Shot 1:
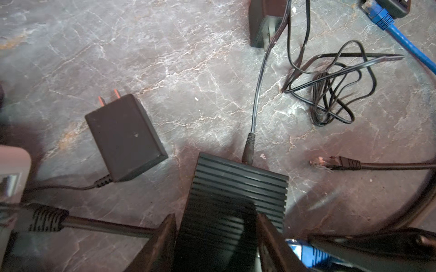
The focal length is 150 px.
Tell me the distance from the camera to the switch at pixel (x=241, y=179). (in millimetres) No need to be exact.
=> 103 mm.
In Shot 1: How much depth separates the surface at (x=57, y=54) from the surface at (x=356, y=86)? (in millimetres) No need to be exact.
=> 40 mm.
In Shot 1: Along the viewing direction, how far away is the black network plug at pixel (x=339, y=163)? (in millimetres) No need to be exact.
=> 138 mm.
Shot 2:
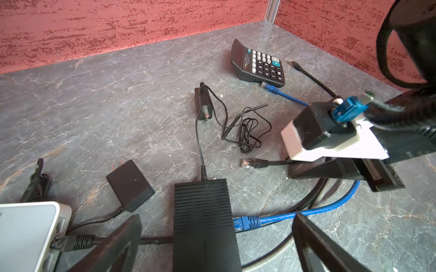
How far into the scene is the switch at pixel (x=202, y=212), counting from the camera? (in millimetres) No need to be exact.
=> 174 mm.
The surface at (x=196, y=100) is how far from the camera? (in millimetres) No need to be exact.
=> 292 mm.
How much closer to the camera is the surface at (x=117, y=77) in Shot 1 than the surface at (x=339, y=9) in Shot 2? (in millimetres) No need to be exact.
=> 365 mm.
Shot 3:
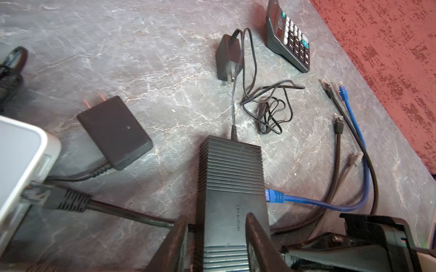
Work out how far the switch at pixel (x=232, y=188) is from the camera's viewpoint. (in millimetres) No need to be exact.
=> 142 mm.
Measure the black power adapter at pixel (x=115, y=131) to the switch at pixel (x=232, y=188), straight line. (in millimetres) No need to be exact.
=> 110 mm.
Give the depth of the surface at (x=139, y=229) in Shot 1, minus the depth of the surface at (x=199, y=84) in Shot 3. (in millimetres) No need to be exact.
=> -102 mm.
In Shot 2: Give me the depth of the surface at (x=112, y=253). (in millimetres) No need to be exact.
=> 70 mm.
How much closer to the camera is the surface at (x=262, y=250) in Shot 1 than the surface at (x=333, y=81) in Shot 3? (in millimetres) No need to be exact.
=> 303 mm.
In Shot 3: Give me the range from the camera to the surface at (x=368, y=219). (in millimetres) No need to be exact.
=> 159 mm.
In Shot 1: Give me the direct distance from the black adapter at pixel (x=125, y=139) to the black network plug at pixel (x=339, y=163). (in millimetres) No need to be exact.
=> 177 mm.
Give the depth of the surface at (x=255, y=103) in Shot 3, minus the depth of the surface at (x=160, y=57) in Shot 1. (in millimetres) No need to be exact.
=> 91 mm.
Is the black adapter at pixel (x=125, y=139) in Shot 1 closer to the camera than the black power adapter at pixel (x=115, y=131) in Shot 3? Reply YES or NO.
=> YES.
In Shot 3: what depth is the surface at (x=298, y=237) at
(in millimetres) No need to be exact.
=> 186 mm.
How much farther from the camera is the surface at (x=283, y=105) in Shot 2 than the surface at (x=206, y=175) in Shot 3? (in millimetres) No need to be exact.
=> 205 mm.
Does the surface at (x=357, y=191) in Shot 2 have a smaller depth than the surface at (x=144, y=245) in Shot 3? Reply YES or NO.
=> NO.
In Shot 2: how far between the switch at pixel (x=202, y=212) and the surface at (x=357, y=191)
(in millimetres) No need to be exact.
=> 244 mm.
